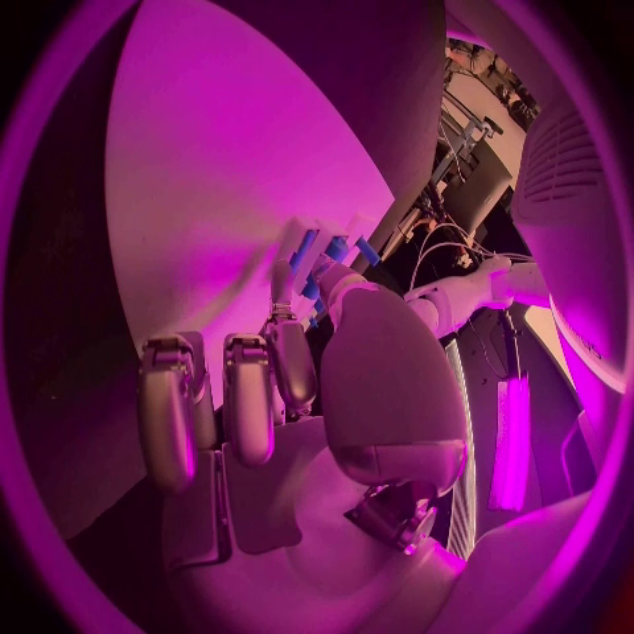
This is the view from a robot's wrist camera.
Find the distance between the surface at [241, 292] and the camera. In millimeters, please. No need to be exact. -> 134 millimetres
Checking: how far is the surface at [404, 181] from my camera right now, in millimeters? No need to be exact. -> 296 millimetres
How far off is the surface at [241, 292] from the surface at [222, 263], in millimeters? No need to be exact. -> 38 millimetres
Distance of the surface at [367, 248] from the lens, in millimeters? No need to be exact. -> 256 millimetres
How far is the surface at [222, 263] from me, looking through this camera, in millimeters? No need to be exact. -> 97 millimetres
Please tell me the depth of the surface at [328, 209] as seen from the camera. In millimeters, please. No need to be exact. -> 151 millimetres
